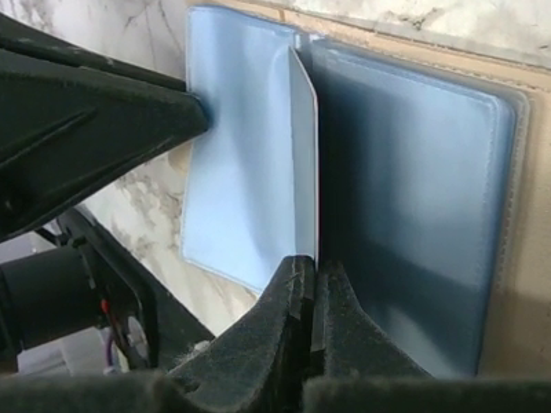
In this picture, how far from the camera is the point at (369, 46), in cm? Just the number.

14.3

Can you tell how far the point at (531, 342) is from the camera, in cm? Just the number.

12.2

Check if the point at (411, 101) is closer to camera than the point at (316, 77). Answer yes or no.

Yes.

From the camera, how far is the point at (250, 253), in cm? Just the number.

20.9

From the camera, how far is the point at (164, 230), in cm? Just the number.

31.7

Can you tell how far the point at (278, 84) is from the camera, in cm? Just the number.

17.4

How far is the point at (278, 84) to the point at (316, 77), in cm? Just the number.

1.9

